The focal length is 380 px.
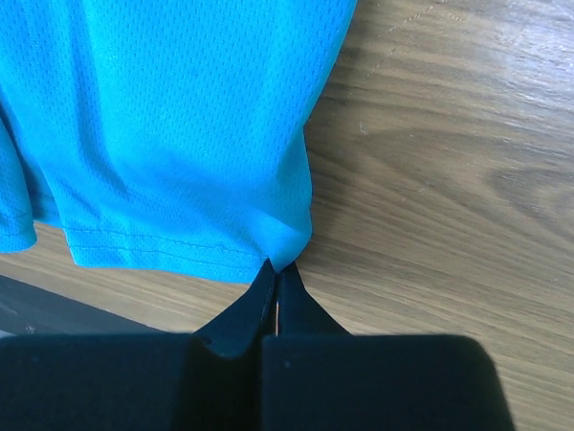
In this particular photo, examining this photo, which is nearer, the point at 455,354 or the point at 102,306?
the point at 455,354

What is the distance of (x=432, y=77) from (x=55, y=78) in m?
0.10

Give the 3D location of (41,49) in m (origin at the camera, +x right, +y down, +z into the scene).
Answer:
(-0.064, -0.043, 0.099)

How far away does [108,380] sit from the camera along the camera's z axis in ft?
0.10

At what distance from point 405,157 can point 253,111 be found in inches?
1.66

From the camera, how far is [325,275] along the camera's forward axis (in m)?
0.15

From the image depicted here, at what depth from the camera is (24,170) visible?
13.3 cm

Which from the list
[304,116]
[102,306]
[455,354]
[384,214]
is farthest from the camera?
[102,306]

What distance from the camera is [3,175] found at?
12.5 cm

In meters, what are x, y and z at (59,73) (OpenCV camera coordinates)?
(-0.061, -0.038, 0.103)

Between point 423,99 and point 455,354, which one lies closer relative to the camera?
point 455,354

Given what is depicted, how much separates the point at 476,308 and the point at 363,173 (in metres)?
0.08

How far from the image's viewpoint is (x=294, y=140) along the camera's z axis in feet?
0.33

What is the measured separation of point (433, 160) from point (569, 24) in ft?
0.13

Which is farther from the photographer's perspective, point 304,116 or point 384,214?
point 384,214

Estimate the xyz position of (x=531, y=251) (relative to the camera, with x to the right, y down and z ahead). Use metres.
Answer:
(0.075, 0.011, 0.113)

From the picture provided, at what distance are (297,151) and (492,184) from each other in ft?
0.17

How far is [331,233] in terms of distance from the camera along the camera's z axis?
0.13 metres

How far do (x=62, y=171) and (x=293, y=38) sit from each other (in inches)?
3.67

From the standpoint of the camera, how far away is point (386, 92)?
0.293ft

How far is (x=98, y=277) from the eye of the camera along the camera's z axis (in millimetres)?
211

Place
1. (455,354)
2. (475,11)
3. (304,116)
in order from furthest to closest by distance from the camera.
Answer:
(304,116), (475,11), (455,354)

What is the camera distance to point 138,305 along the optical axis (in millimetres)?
224
